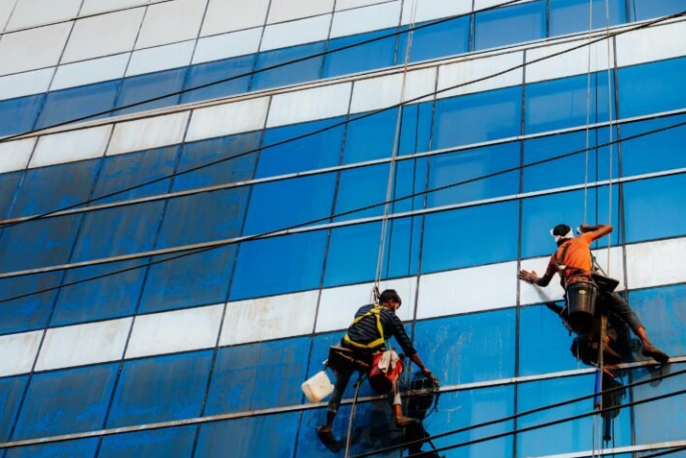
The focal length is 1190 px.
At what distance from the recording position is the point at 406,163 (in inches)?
800

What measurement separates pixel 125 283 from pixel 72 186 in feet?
10.2

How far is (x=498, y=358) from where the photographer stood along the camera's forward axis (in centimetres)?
1724

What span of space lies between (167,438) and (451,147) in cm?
669

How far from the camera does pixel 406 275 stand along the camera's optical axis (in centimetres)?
1876

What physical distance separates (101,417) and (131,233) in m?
3.88

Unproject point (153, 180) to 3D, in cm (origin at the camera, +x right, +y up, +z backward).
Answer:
(-356, 92, -2244)

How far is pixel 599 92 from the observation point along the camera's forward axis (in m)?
19.7

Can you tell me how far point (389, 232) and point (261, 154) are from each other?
3551 millimetres

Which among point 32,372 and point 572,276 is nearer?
point 572,276

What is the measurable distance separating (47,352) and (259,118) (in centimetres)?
575

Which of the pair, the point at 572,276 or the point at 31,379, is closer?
the point at 572,276

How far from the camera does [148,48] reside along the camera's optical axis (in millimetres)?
25134

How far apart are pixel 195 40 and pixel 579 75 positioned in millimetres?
8574

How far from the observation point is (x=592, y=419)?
16.0 meters

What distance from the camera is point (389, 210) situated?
64.8 feet

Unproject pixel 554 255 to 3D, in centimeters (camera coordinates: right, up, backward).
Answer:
(302, -38, -1692)

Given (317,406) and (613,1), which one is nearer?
(317,406)

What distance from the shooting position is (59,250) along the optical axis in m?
22.1

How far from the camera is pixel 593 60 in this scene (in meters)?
20.2

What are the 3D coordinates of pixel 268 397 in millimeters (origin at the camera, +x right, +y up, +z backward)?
(-1144, -2572, -18312)
